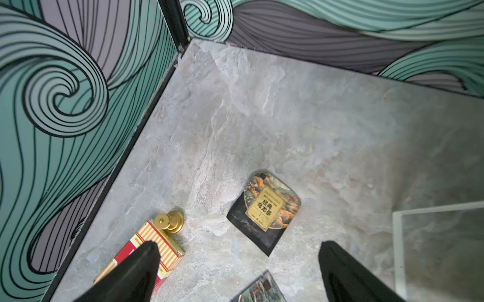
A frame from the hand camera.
How far is the yellow-labelled tea bag at (267, 206) in front of your fingers, counting only the gripper's forward direction? Tell me briefly.
About 12.8 centimeters.
How far away along the pointing direction is the red-and-white carton at (165, 236) from the gripper fingertips? Tell me briefly.
Looks like 9.5 centimeters.
Would you say the yellow-labelled tea bag at (267, 206) is left or right of the gripper? Tell me briefly.
From what I can see, right.
Is the red-and-white carton at (165, 236) on the gripper's right or left side? Tell me briefly.
Confirmed: left.
